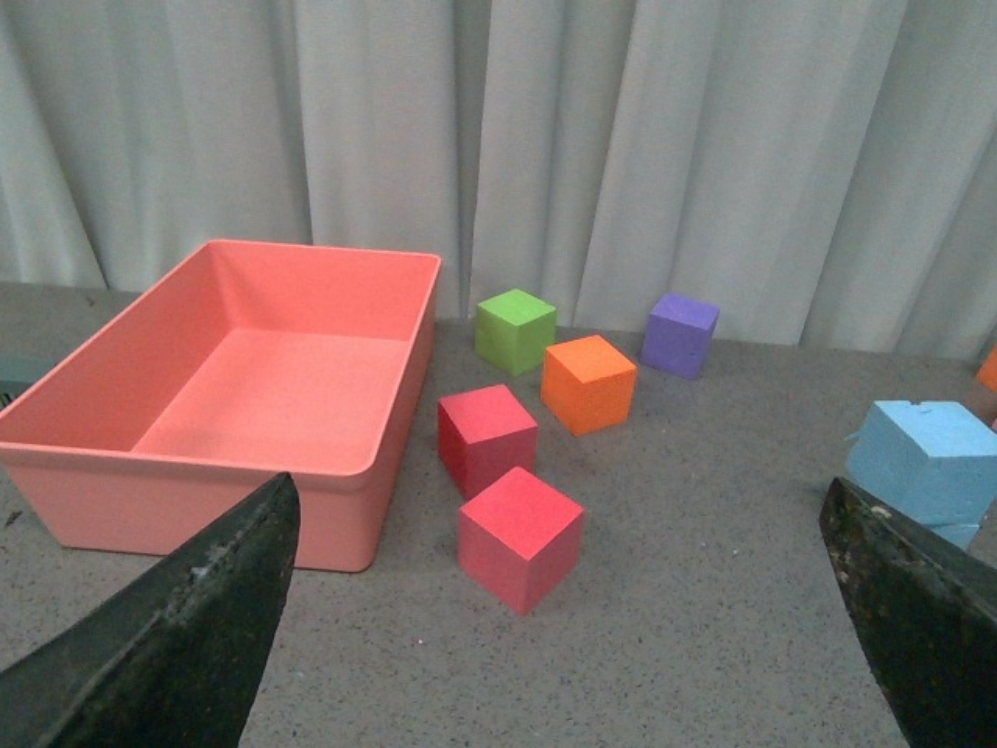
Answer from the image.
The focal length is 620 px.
Q: Q: how far are the fingertips from the red cube at pixel (522, 538)? Roughly is fine. Answer in a sentence.
A: That's about 29 cm.
